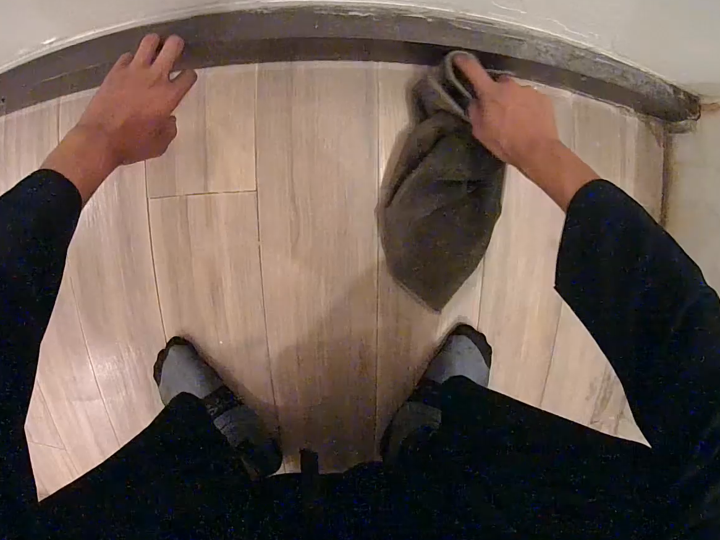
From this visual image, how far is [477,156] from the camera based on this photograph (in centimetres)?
43.7

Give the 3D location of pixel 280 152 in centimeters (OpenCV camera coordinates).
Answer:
(-9.8, -14.3, 44.4)

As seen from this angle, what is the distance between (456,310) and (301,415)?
27.5 cm

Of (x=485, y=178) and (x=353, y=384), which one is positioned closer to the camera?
(x=485, y=178)

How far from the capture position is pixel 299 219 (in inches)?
18.45

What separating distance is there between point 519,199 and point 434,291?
0.177 meters

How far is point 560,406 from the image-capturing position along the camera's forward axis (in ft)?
1.983

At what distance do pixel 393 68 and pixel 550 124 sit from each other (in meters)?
0.206

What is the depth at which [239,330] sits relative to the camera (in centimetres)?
49.5

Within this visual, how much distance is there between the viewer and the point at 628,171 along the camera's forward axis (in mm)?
506

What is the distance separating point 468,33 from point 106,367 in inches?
26.48

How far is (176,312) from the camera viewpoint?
0.475 meters

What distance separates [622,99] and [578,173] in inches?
12.83

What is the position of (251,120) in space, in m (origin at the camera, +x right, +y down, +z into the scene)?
(-0.133, -0.182, 0.427)

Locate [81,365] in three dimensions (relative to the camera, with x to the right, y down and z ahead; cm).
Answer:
(-44.8, 15.3, 47.7)

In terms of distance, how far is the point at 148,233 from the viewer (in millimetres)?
447

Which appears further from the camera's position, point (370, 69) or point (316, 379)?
point (316, 379)

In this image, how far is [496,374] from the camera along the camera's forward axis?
570mm

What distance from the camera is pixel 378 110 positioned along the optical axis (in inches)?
17.49

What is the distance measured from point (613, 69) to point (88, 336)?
33.31 inches
